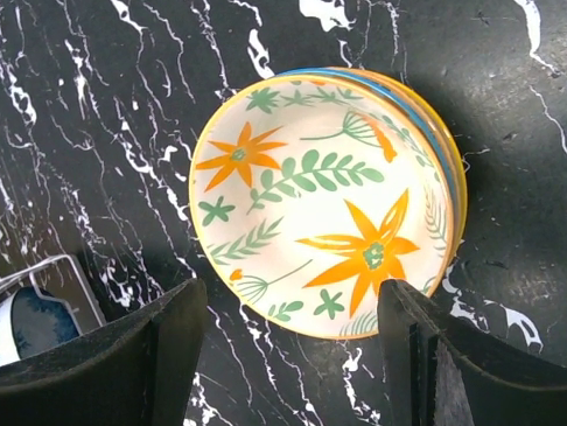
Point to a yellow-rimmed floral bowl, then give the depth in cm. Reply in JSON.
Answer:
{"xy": [322, 201], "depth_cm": 24.2}

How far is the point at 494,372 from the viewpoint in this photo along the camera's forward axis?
68mm

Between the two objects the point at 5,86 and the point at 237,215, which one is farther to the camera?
the point at 5,86

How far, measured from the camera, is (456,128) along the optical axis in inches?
9.63

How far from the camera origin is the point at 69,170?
1.413 ft

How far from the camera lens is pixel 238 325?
0.359 m

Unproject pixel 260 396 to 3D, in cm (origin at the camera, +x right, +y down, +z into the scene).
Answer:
(-1.8, 14.6, 36.2)

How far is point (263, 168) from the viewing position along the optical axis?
23.9cm

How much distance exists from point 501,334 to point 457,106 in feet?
0.429

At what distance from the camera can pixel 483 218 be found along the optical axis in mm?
245

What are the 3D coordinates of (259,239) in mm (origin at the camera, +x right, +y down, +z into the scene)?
(-12, 14, 242)

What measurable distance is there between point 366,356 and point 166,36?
0.265 meters

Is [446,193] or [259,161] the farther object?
[259,161]

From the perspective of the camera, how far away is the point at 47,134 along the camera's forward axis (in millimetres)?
437

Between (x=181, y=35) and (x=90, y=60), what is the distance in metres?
0.100

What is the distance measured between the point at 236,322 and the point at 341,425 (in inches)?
4.34

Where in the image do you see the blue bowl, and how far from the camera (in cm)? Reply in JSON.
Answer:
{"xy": [26, 325], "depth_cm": 42.0}

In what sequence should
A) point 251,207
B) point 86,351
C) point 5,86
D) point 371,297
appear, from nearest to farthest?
point 86,351, point 371,297, point 251,207, point 5,86

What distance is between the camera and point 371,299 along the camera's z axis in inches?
8.45
